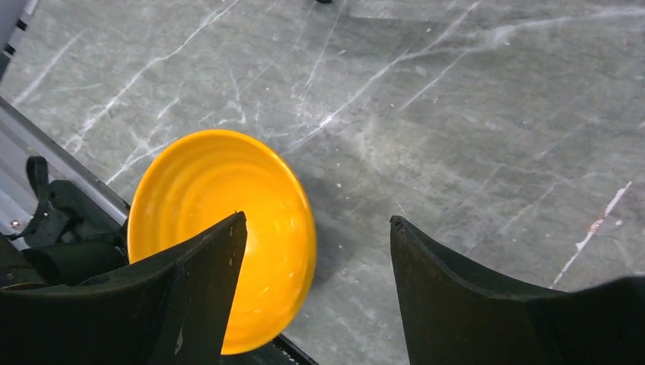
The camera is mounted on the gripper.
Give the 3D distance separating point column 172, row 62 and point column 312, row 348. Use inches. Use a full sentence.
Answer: The vector from point column 172, row 62 to point column 312, row 348 has a length of 10.2 in.
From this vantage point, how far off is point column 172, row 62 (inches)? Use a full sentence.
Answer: The depth of point column 172, row 62 is 11.1 in.
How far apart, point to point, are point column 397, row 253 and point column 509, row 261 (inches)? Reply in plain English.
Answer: Straight-line distance, point column 397, row 253 to point column 509, row 261: 4.9 in.
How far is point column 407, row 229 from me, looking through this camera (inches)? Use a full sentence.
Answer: The camera depth at point column 407, row 229 is 4.8 in.
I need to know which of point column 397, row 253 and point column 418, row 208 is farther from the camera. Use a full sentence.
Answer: Of point column 397, row 253 and point column 418, row 208, the one farther from the camera is point column 418, row 208.
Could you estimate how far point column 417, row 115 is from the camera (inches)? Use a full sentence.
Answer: From the lens, point column 417, row 115 is about 9.0 in away.
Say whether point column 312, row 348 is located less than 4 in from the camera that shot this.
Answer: no
